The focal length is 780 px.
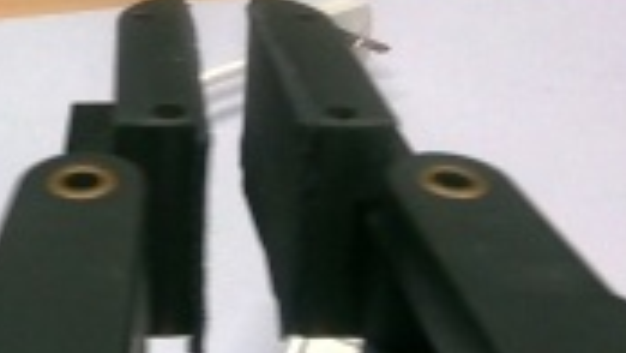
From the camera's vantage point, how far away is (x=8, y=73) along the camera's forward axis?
0.375m

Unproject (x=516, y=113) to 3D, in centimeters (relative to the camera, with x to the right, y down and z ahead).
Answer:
(9.2, -3.1, 38.7)

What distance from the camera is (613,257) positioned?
0.315 m

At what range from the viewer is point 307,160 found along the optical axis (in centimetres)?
8.4

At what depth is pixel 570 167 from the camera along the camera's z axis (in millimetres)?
357

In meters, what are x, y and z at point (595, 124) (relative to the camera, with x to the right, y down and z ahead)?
(0.126, -0.025, 0.386)

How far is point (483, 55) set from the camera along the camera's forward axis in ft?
1.409

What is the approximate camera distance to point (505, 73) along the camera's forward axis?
1.362 feet

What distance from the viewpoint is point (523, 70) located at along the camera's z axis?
16.57 inches

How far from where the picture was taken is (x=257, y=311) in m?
0.274

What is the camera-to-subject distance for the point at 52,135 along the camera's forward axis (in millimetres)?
338
